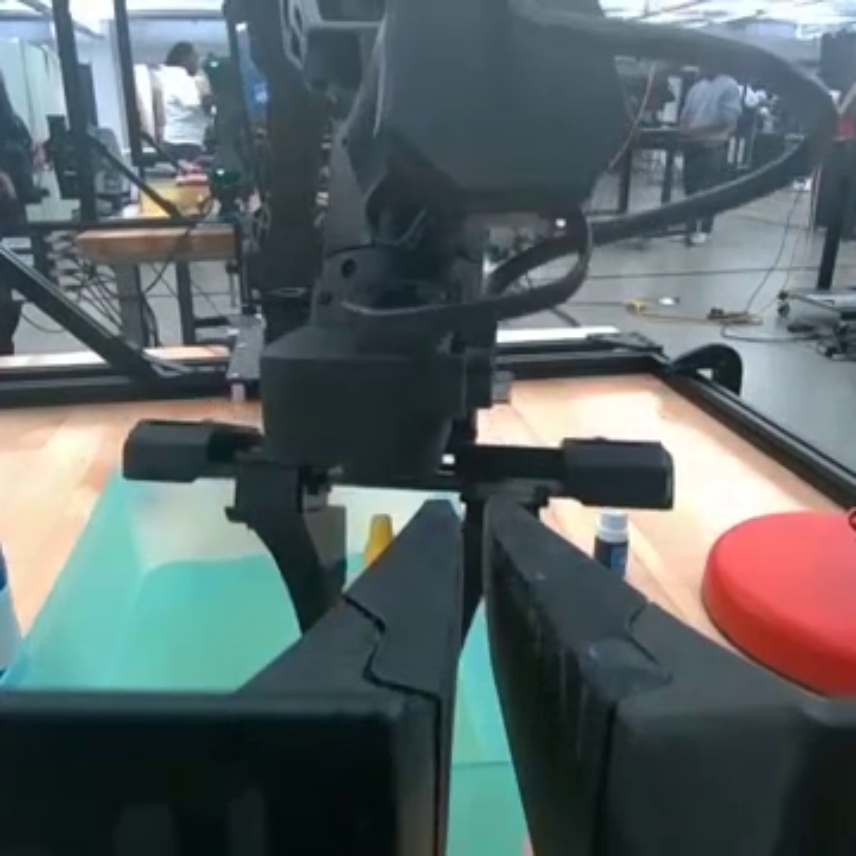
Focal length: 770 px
Gripper shoves the red lamp sideways, camera view: which way does it go, left or right?
Answer:
right
Suppose a toy car drives from the red lamp straight to the photo's right side. Does it have to cross the middle of the photo?
Answer:
no
